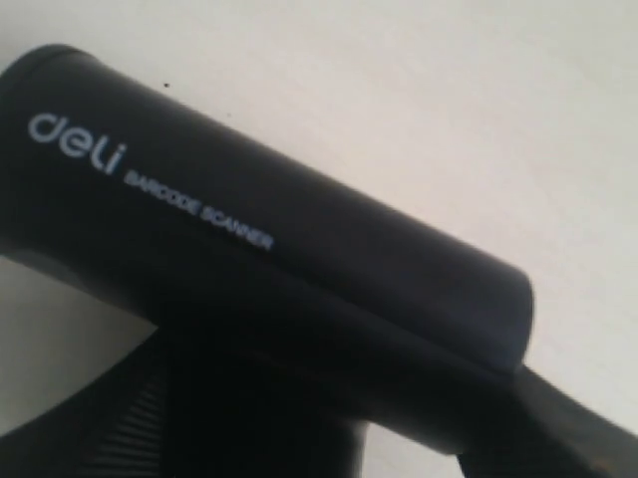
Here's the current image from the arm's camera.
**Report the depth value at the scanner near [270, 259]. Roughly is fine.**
I'd estimate 0.09 m.

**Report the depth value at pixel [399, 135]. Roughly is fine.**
I'd estimate 0.17 m.

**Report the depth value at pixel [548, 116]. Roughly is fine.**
I'd estimate 0.18 m.

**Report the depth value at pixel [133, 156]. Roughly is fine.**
I'd estimate 0.09 m.

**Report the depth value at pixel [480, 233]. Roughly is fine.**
I'd estimate 0.16 m.

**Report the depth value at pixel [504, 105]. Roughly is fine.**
I'd estimate 0.18 m.

